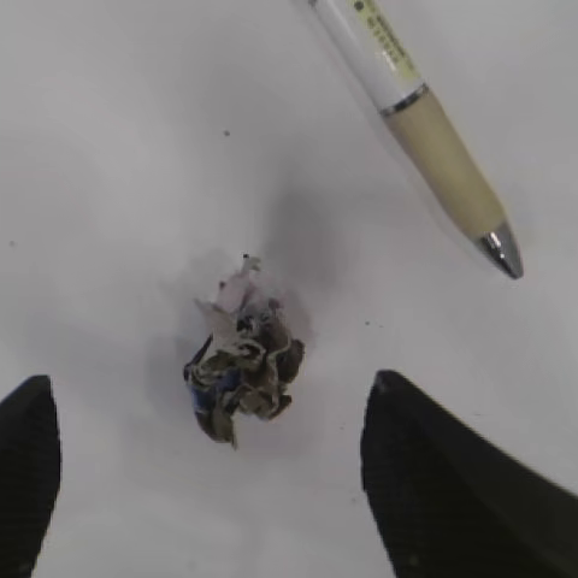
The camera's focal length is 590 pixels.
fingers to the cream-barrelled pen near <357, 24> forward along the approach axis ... 0.042 m
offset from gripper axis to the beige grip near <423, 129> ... Right 0.050 m, up 0.046 m
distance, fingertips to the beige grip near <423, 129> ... 0.077 m
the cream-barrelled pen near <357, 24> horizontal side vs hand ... Right
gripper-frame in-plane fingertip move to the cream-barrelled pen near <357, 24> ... Right 0.034 m, up 0.068 m
